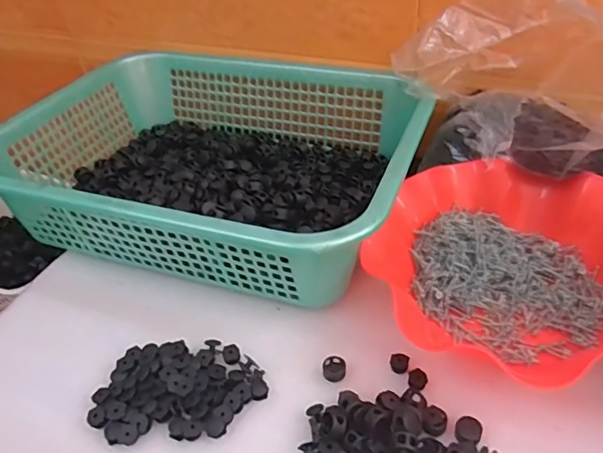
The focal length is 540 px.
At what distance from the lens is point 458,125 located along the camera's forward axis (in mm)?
506

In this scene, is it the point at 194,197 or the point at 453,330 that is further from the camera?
the point at 194,197

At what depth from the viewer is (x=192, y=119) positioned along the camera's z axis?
0.68 metres

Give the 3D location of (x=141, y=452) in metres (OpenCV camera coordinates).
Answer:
(-0.107, 0.152, 0.366)

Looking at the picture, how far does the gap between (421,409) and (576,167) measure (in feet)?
0.80

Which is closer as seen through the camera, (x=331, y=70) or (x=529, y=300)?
(x=529, y=300)

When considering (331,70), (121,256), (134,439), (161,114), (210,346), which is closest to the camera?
(134,439)

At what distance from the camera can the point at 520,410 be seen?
36.6 cm

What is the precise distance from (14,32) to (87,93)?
2.032ft

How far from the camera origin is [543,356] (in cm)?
38.6

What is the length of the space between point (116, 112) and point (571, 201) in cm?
50.8

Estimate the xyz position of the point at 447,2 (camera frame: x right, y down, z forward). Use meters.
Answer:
(0.142, -0.218, 0.524)

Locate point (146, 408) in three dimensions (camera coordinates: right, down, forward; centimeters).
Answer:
(-10.8, 12.7, 37.9)

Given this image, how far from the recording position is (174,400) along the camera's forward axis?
0.38 metres

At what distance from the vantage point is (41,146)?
0.56 m

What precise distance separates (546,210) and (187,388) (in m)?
0.33

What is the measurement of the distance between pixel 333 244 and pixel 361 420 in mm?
115

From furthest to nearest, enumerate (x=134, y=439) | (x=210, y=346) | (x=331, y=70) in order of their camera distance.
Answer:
(x=331, y=70)
(x=210, y=346)
(x=134, y=439)

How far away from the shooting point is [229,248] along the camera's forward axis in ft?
1.36

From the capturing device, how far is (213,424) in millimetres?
369

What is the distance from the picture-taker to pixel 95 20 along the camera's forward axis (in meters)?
0.70

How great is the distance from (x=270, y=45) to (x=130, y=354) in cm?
38.8
